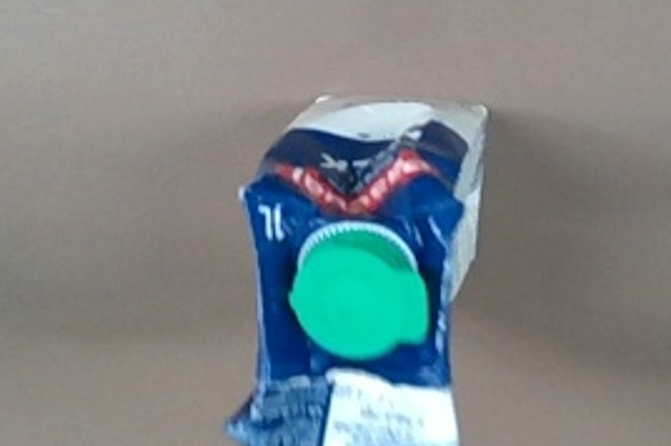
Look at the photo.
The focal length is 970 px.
1. How much jaw opening does the green cap at pixel [361, 301] require?
0.033 metres
2. So how far away from us is the green cap at pixel [361, 301] in this picture?
0.242 metres
